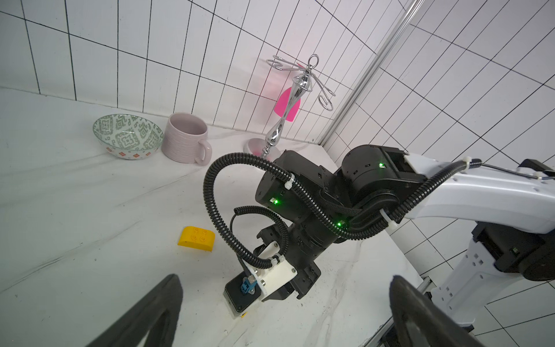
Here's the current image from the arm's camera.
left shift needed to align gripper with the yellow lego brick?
Yes.
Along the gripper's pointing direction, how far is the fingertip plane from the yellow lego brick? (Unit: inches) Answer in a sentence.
The fingertips would come level with the yellow lego brick after a forward move of 8.7 inches.
